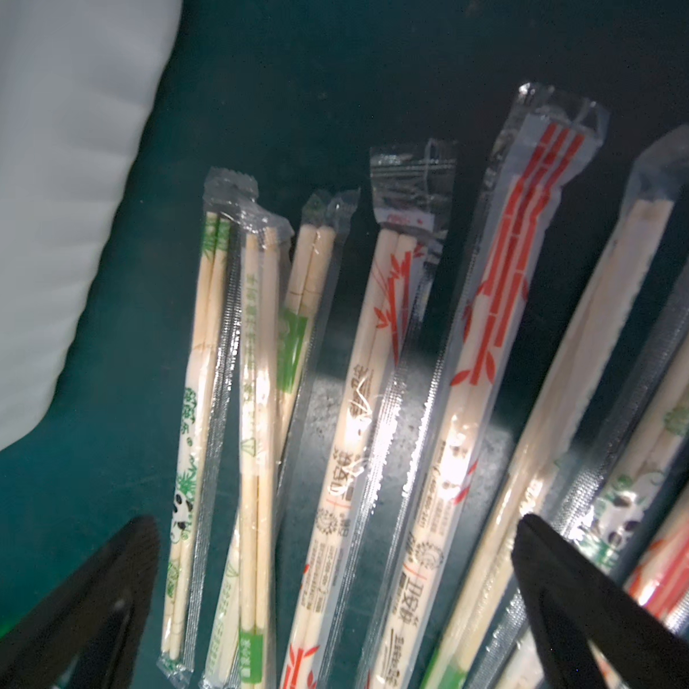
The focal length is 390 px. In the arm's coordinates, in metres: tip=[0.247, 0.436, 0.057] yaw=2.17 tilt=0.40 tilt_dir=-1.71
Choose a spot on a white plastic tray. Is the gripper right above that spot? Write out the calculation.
White plastic tray: pixel (50, 70)
Spot straight below the gripper: (364, 463)
Gap right in the image ≈ -0.069 m
Gap up in the image ≈ 0.106 m
Image right, in the arm's axes = (cos(yaw), sin(yaw)) = (cos(2.17), sin(2.17)) = (-0.564, 0.826)
Image up, in the arm's axes = (-sin(yaw), cos(yaw)) = (-0.826, -0.564)
Move = gap right · image right + gap up · image up = -0.069 · (-0.564, 0.826) + 0.106 · (-0.826, -0.564) = (-0.049, -0.117) m
New position = tip + move = (0.247, 0.436) + (-0.049, -0.117) = (0.198, 0.319) m
Distance to move = √((-0.049)² + (-0.117)²) = 0.127 m
Lined up (within 0.02 m)? 0.127 ≥ 0.02, so no
